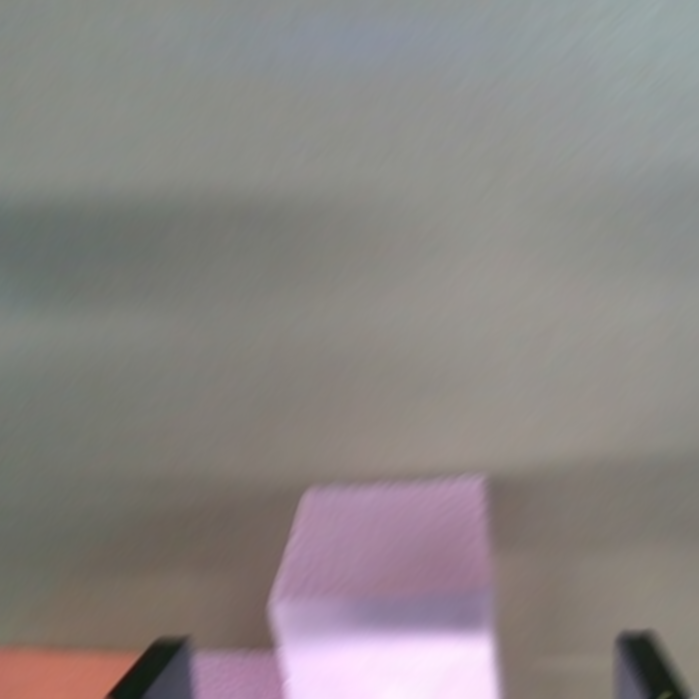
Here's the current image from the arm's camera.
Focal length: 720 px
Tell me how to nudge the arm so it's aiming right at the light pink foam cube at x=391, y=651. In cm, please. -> left: 0.6, down: 1.3
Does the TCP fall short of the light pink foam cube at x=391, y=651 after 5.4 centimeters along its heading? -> No.
